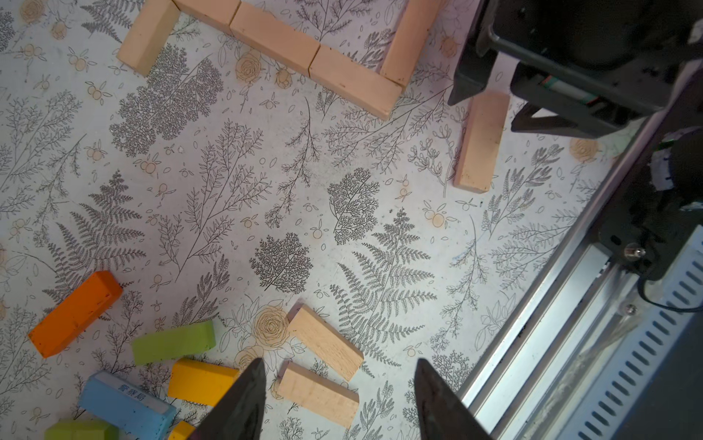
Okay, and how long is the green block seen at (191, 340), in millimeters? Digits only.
80
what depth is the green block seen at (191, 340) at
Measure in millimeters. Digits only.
236
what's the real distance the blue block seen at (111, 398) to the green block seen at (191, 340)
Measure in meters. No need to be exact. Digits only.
0.09
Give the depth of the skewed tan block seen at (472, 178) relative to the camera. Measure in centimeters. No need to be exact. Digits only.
23
